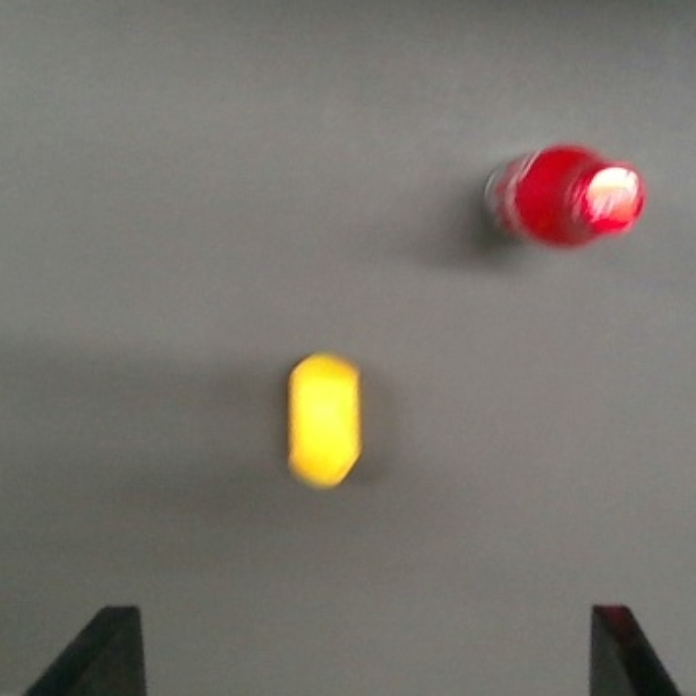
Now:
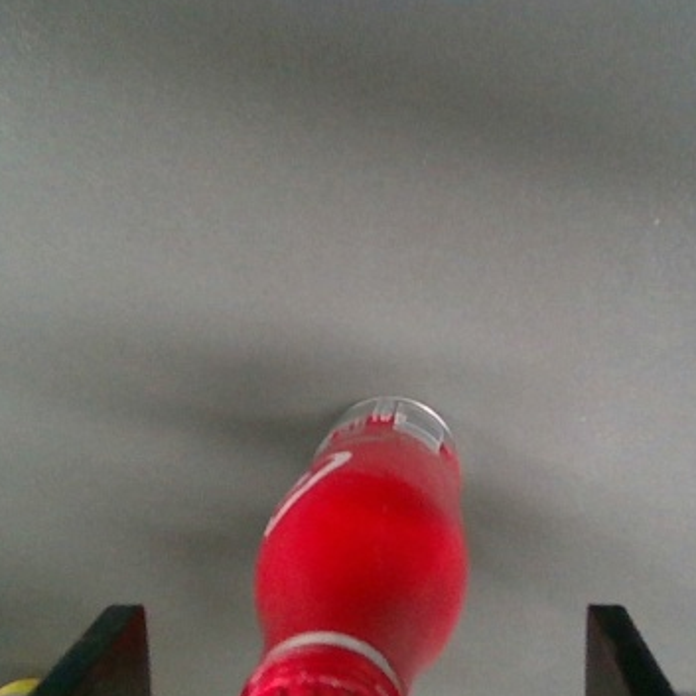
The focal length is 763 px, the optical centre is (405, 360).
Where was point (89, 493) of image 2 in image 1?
[341, 240]
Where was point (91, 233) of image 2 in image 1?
[333, 76]
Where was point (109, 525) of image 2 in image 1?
[354, 259]
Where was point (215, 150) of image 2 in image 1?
[407, 18]
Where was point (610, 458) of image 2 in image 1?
[648, 188]
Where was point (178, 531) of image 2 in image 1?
[397, 258]
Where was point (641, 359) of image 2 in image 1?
[663, 127]
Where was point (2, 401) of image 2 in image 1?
[283, 187]
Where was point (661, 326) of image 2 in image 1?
[673, 106]
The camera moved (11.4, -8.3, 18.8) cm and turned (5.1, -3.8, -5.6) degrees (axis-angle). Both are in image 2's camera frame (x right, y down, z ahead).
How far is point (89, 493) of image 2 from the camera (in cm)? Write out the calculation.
Match in image 1: (341, 240)
Lens distortion: small
Without the rotation = (341, 240) rotated by (-5.1, 3.8, 5.6) degrees = (401, 306)
Parallax in x = 401 − 89 = 312 px
Pixels from centre = 401 − 405 = -4 px
Depth = (focal length × move right − pixels from centre × move ahead) ÷ parallax = (763 × 11.4 − (-4) × 18.8) ÷ 312 = (8698.2 − (-75.2)) ÷ 312 = 8773.4 ÷ 312 = 28.1 cm
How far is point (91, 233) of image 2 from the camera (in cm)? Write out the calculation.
Match in image 1: (333, 76)
Lens distortion: small
Without the rotation = (333, 76) rotated by (-5.1, 3.8, 5.6) degrees = (409, 149)
Parallax in x = 409 − 91 = 318 px
Pixels from centre = 409 − 405 = 4 px
Depth = (focal length × move right − pixels from centre × move ahead) ÷ parallax = (763 × 11.4 − 4 × 18.8) ÷ 318 = (8698.2 − 75.2) ÷ 318 = 8623 ÷ 318 = 27.1 cm
